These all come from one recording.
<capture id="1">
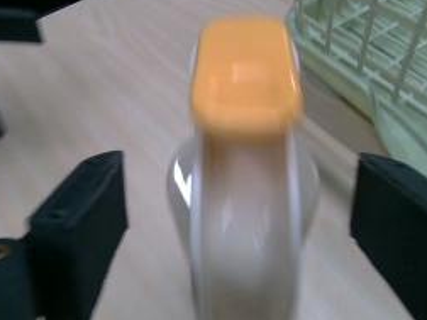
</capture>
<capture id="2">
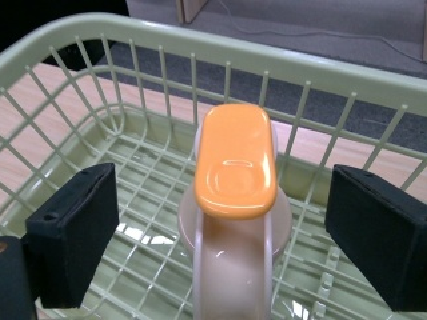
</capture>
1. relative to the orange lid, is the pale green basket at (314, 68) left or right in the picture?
right
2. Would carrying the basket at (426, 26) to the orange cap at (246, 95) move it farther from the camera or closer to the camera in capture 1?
closer
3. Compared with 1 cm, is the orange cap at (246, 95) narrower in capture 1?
no
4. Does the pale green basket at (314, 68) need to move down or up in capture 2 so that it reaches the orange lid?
down
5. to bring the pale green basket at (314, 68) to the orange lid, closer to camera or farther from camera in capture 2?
closer
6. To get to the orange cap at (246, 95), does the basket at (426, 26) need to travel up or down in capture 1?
down
